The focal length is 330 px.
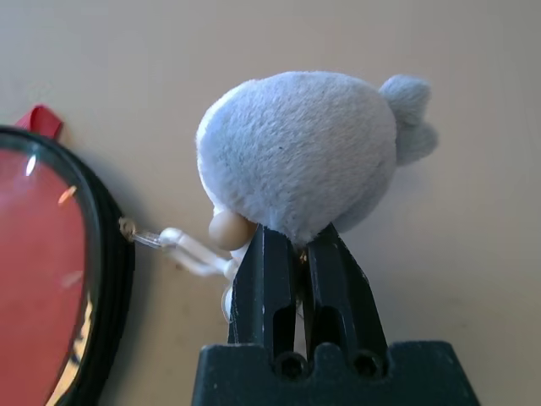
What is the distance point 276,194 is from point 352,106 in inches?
1.43

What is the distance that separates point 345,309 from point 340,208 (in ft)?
0.113

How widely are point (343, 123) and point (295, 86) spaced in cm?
1.9

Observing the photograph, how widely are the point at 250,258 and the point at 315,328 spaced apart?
27mm

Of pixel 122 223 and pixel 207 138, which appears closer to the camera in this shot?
pixel 207 138

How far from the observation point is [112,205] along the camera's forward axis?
0.172 metres

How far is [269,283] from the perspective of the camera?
8.7 centimetres

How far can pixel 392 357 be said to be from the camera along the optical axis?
58 millimetres

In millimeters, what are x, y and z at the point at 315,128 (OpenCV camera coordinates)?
(15, -22, 101)

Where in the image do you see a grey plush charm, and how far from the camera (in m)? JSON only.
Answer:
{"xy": [304, 152], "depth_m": 0.100}

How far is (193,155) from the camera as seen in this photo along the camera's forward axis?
0.194 meters

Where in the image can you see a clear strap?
(182,245)

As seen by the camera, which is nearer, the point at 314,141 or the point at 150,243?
the point at 314,141

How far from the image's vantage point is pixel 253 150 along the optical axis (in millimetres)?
104

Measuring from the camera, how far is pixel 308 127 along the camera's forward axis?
0.101 metres

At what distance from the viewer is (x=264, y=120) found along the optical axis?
104 mm

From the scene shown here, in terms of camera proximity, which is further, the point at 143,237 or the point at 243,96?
the point at 143,237

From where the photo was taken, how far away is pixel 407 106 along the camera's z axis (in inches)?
4.79

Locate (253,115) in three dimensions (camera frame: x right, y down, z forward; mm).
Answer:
(-4, -28, 105)
